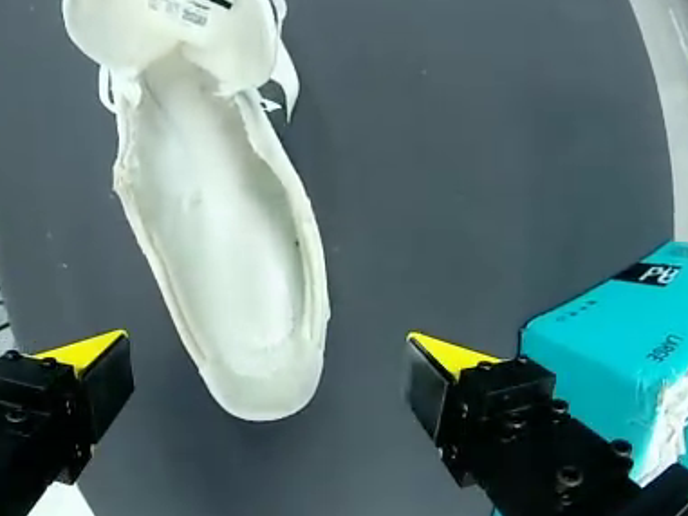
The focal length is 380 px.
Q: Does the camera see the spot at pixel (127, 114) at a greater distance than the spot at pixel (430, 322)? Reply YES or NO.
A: NO
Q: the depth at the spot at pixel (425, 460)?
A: It's about 12.0 inches away.
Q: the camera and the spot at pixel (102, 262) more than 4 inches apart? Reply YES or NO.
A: YES
